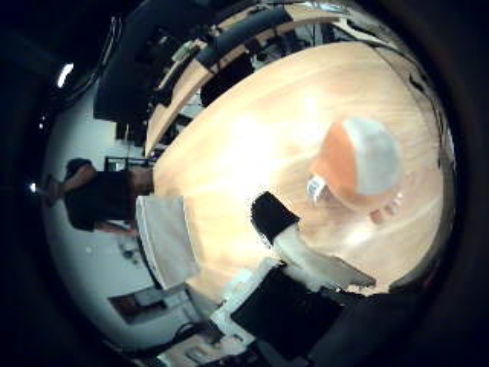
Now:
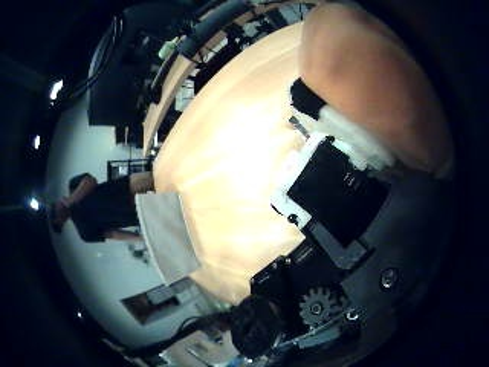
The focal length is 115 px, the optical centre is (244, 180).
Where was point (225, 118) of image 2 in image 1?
[237, 133]
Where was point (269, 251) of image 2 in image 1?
[271, 257]
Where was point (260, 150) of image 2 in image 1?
[269, 167]
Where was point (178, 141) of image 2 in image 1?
[184, 147]
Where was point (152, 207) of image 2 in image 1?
[155, 209]
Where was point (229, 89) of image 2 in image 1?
[243, 106]
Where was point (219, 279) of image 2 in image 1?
[217, 284]
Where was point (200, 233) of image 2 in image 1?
[202, 239]
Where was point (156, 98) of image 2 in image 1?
[167, 100]
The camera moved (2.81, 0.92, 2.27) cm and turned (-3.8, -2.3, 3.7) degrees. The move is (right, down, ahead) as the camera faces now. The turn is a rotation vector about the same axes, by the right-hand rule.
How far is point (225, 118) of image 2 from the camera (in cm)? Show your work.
In image 1: (237, 133)
Lens distortion: too large to triangulate
Estimated depth ≈ 23.6 cm
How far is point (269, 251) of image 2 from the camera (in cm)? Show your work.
In image 1: (271, 257)
Lens distortion: too large to triangulate
Estimated depth ≈ 19.9 cm
